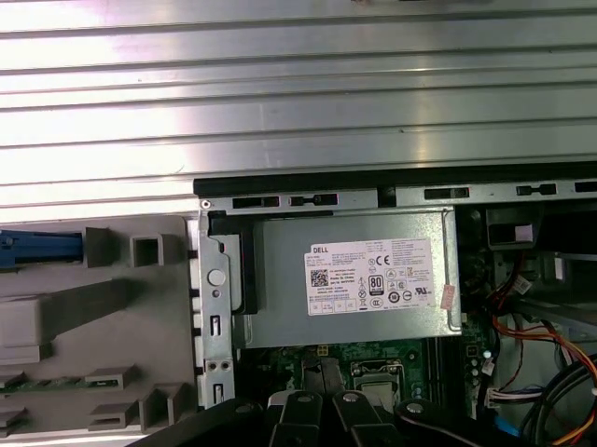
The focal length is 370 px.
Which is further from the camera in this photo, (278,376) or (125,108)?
(125,108)

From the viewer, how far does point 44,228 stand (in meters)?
0.37

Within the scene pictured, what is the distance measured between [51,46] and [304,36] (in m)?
0.27

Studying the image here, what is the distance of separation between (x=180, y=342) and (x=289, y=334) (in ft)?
0.64

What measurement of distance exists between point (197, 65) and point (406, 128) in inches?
9.02

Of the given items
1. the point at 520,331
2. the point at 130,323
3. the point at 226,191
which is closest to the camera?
the point at 226,191

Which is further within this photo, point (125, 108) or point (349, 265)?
point (125, 108)

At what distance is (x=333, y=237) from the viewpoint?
0.729 feet

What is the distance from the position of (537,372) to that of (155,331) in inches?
15.06

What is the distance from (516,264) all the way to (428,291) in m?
0.15

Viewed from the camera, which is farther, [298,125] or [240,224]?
[298,125]

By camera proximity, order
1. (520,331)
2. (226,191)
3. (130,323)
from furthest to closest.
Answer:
(130,323) → (520,331) → (226,191)

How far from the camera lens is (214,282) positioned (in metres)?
0.21

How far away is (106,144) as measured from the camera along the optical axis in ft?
1.25

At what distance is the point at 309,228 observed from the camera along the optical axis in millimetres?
222

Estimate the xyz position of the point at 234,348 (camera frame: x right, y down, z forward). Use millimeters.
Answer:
(-37, 69, 210)

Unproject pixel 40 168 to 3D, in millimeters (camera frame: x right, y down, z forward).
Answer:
(-268, -62, 378)

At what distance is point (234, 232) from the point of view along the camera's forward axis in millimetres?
210

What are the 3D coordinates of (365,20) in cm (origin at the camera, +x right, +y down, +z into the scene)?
(7.1, -22.1, 39.0)

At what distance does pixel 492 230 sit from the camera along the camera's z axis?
0.746ft

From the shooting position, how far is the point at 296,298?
0.22 metres

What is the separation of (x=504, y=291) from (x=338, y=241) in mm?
192

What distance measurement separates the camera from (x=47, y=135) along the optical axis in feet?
1.24
